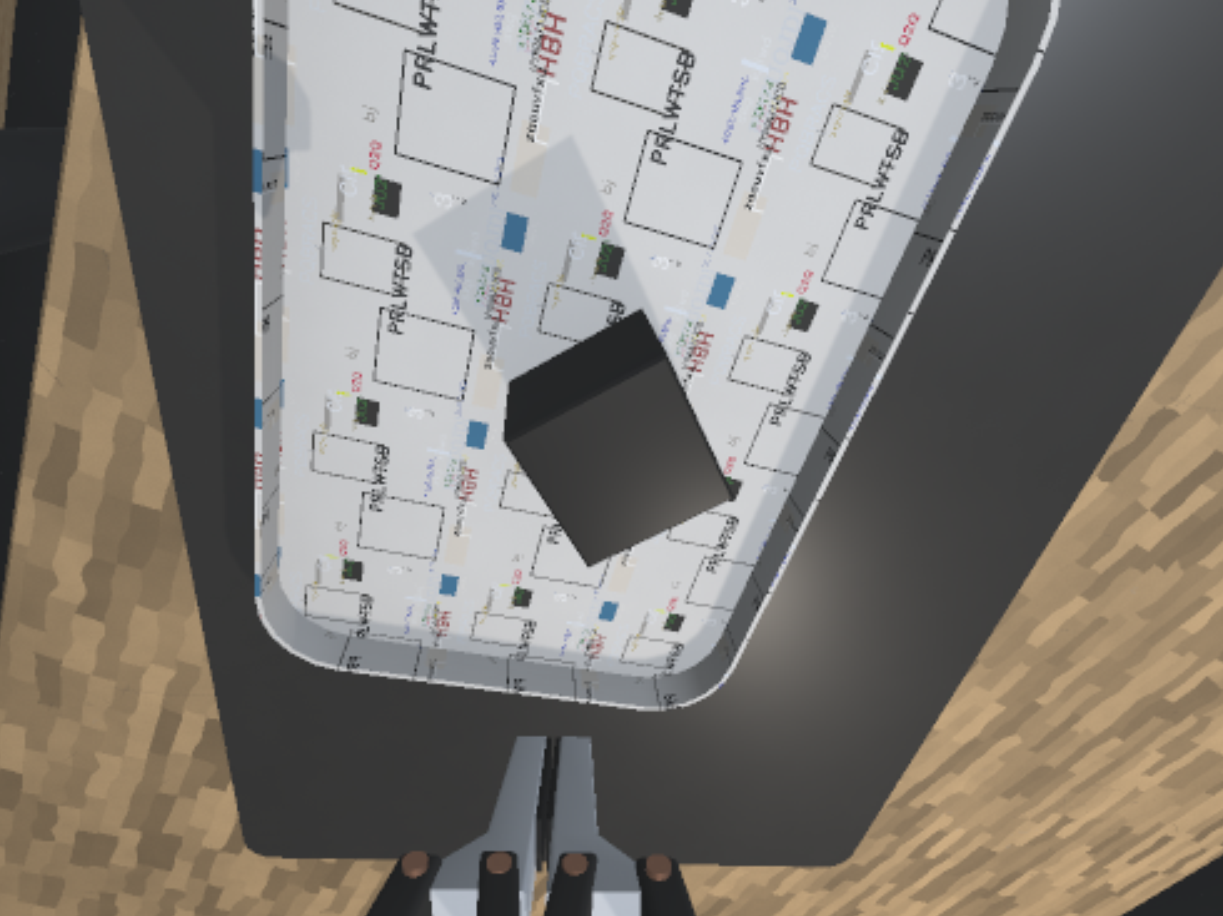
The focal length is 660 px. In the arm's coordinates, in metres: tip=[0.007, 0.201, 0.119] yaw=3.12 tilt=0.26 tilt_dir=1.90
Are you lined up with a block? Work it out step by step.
Block: pixel (612, 440)
Spot straight below the gripper: (546, 497)
Gap right in the image: about 0.021 m
Gap up in the image: about 0.049 m
Image right, in the arm's axes = (cos(yaw), sin(yaw)) = (cos(3.12), sin(3.12)) = (-1.000, 0.022)
Image up, in the arm's axes = (-sin(yaw), cos(yaw)) = (-0.022, -1.000)
Move = gap right * image right + gap up * image up = 0.021 * (-1.000, 0.022) + 0.049 * (-0.022, -1.000) = (-0.022, -0.049) m
Goal = tip + move = (0.007, 0.201) + (-0.022, -0.049) = (-0.015, 0.152) m
Distance to move = sqrt((-0.022)^2 + (-0.049)^2) = 0.054 m
Lined up (within 0.02 m)? 0.054 >= 0.02, so no
